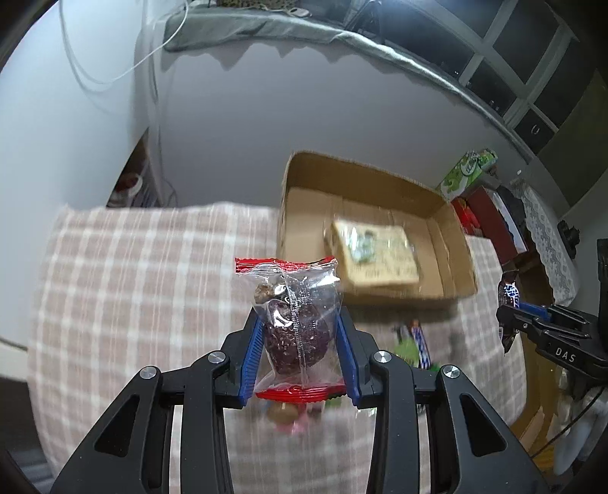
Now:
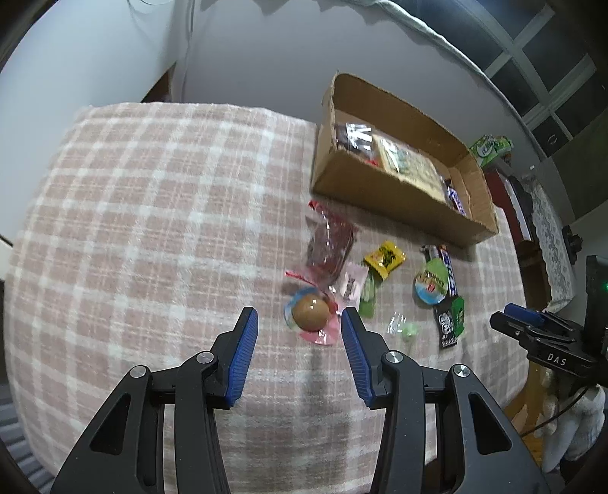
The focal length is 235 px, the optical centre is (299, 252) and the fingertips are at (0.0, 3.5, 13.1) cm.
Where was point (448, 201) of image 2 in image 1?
[419, 279]
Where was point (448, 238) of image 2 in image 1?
[423, 307]
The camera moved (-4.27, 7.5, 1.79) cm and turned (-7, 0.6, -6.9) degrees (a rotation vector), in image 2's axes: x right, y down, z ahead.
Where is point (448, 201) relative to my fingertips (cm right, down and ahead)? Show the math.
In image 1: (419, 279)
Lens distortion: too large to triangulate
Estimated depth ≈ 24.9 cm
Right of the camera ≈ 18.9 cm
Down from the camera ≈ -6.4 cm
Offset = (right, down, depth) - fingertips = (18.9, -6.4, 24.9) - (0.0, 3.5, 13.1) = (18.9, -9.9, 11.8) cm
Between the fingers? no
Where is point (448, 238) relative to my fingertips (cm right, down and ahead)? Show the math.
In image 1: (423, 307)
Lens distortion: too large to triangulate
Estimated depth ≈ 25.9 cm
Right of the camera ≈ 19.2 cm
Down from the camera ≈ -1.8 cm
Offset = (right, down, depth) - fingertips = (19.2, -1.8, 25.9) - (0.0, 3.5, 13.1) = (19.2, -5.3, 12.8) cm
Between the fingers? no
